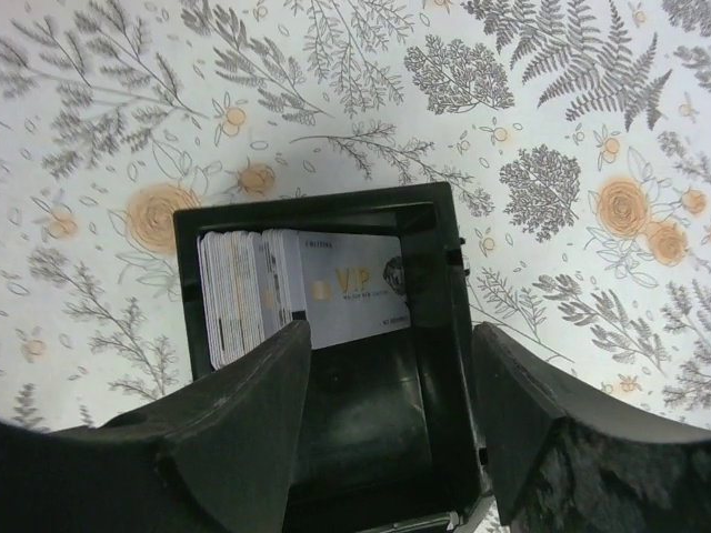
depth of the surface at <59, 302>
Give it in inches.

Roughly 10.5 inches

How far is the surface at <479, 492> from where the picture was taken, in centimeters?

Roughly 20.9 centimeters

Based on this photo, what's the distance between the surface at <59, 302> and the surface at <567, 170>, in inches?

Roughly 12.2 inches

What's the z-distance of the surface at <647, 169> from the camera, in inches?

Roughly 12.4 inches

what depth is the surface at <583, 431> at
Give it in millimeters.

Roughly 62 millimeters

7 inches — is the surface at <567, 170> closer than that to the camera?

No

